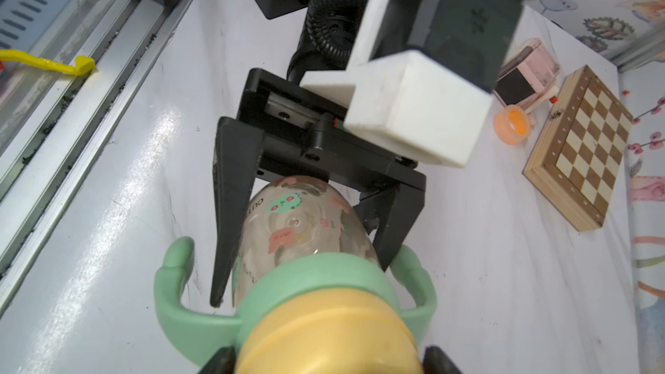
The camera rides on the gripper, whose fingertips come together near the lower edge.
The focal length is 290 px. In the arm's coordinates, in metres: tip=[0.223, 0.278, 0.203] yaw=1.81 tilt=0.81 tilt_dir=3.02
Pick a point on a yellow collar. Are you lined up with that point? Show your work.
Yellow collar: pixel (326, 356)
Where the gripper would land if lowered vertically: (329, 367)
Offset right in the picture ≈ -0.010 m
Offset up in the picture ≈ 0.007 m
Picture right, in the arm's axes = (cos(yaw), sin(yaw)) = (cos(1.81), sin(1.81)) = (-0.237, 0.972)
Picture up, in the arm's axes = (-sin(yaw), cos(yaw)) = (-0.972, -0.237)
Move = offset right × picture right + offset up × picture up = -0.010 × (-0.237, 0.972) + 0.007 × (-0.972, -0.237) = (-0.004, -0.011) m
Goal = tip + move = (0.223, 0.278) + (-0.004, -0.011) = (0.219, 0.267) m
Length of the move = √((-0.004)² + (-0.011)²) = 0.012 m
Lined up (within 0.02 m)? 0.012 < 0.02, so yes
